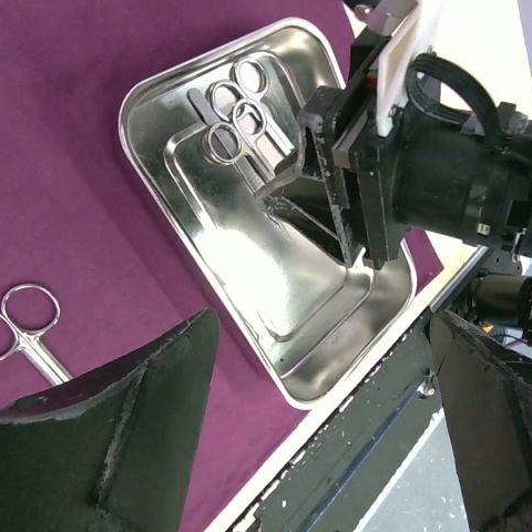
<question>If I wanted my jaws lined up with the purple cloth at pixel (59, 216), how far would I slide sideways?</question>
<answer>Left: 14.9 centimetres.</answer>
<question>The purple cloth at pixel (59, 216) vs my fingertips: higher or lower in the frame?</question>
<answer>Higher.</answer>
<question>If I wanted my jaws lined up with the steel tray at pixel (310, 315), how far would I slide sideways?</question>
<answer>Left: 1.2 centimetres.</answer>
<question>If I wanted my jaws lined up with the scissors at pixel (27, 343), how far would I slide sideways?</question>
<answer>Left: 16.3 centimetres.</answer>
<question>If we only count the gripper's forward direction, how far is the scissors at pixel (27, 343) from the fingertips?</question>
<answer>3.6 centimetres.</answer>
